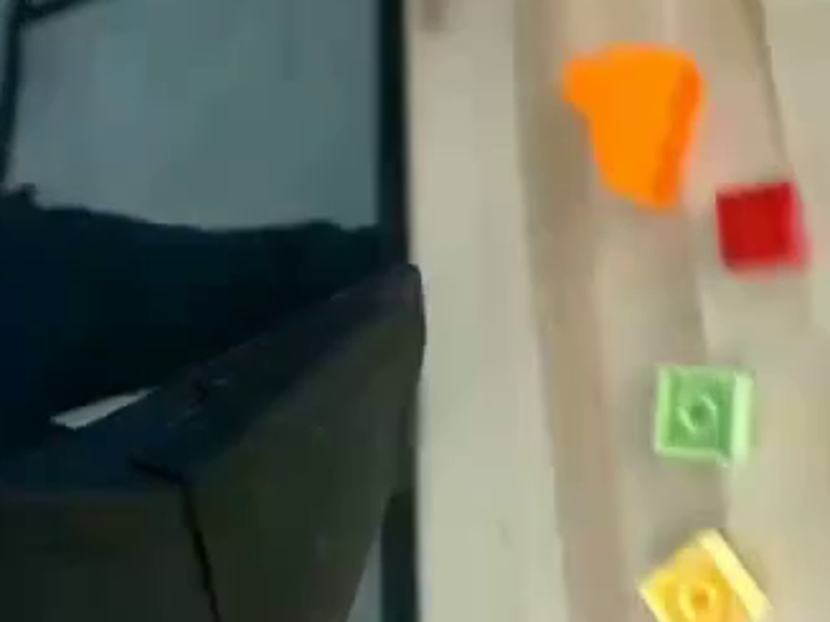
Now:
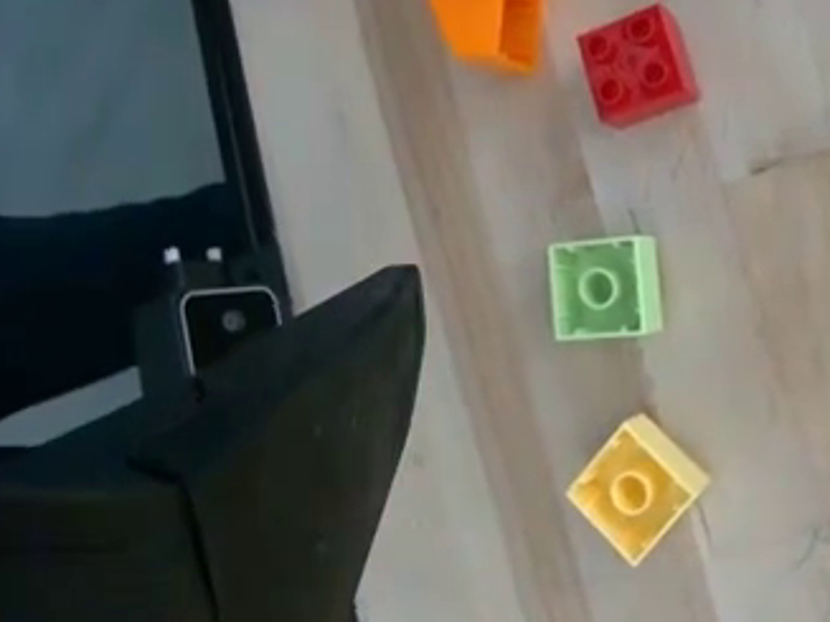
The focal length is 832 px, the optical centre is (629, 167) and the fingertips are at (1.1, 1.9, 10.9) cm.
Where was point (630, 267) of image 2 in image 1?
[728, 399]
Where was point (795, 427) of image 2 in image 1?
out of view
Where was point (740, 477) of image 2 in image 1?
[796, 610]
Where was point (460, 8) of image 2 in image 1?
[618, 145]
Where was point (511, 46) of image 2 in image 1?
[659, 188]
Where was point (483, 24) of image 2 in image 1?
[636, 163]
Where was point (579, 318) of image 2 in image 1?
[676, 435]
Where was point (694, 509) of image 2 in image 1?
out of view
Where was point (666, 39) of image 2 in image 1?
[790, 210]
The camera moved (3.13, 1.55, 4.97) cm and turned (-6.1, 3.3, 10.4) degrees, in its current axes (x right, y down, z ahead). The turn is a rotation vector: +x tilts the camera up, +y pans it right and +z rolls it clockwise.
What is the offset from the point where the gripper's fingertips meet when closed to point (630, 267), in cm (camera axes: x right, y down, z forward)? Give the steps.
Same point in image 1: (728, 399)
Lens distortion: small
With the camera's turn undone = (728, 399) rotated by (6.1, -3.3, -10.4) degrees = (709, 289)
Disparity in x = 709 - 630 = 79 px
Pixels from centre = 709 - 629 = 80 px
Depth = (focal length * move right - pixels from centre * move ahead) / disparity = (832 * 3.13 - 80 * 4.97) / 79 = (2604.16 - 397.6) / 79 = 2206.56 / 79 = 27.9 cm
Right of the camera = (x - centre x) * depth / focal length = (630 - 629) * 27.9 / 832 = 0.0 cm
Down from the camera = (y - centre y) * depth / focal length = (267 - 167) * 27.9 / 832 = 3.4 cm
Offset = (right, down, depth) - fingertips = (0.0, 3.4, 27.9) - (1.1, 1.9, 10.9) = (-1.1, 1.5, 17.0) cm
Between the fingers? no
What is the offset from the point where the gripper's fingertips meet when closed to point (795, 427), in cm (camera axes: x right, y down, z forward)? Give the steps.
Same point in image 1: out of view, so can't triangulate
Estimated depth ~ 26.5 cm
Right of the camera = (x - centre x) * depth / focal length = (795 - 629) * 26.5 / 832 = 5.3 cm
Down from the camera = (y - centre y) * depth / focal length = (427 - 167) * 26.5 / 832 = 8.3 cm
Offset = (right, down, depth) - fingertips = (5.3, 8.3, 26.5) - (1.1, 1.9, 10.9) = (4.2, 6.4, 15.6) cm
Between the fingers? no
